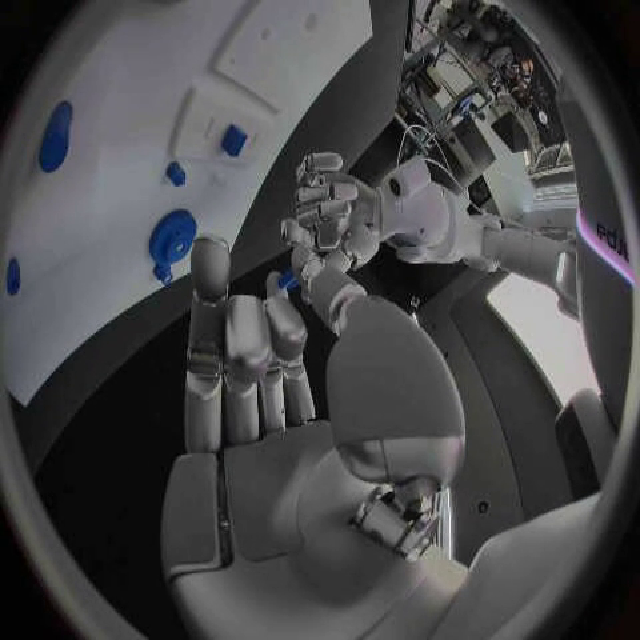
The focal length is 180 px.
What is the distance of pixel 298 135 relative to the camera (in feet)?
0.760

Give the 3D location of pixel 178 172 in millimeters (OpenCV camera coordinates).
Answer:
(-121, -104, 111)

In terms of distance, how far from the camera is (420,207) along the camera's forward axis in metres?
0.201

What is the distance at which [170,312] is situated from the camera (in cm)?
27.8

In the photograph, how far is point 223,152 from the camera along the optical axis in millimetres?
143

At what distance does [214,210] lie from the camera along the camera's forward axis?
210 mm

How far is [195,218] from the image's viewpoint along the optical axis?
7.34 inches

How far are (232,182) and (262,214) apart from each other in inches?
5.92

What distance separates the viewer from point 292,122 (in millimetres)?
195

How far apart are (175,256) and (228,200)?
102mm

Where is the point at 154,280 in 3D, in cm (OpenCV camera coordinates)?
(-21.5, -4.2, 18.2)

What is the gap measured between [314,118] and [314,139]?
5.3cm

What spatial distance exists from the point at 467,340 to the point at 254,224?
8.216 feet

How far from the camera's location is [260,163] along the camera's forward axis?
22.0 cm

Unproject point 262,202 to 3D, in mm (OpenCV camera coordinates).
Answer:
(-102, -182, 312)

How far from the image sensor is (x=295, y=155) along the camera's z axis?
0.274 m

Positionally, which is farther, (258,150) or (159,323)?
(159,323)

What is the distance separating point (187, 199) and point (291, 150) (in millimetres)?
187

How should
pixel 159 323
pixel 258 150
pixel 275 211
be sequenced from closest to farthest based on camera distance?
pixel 258 150 → pixel 159 323 → pixel 275 211

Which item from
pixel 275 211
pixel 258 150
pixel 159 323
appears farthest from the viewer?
pixel 275 211

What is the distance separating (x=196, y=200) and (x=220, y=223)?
8.0 cm

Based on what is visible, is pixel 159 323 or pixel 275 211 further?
pixel 275 211
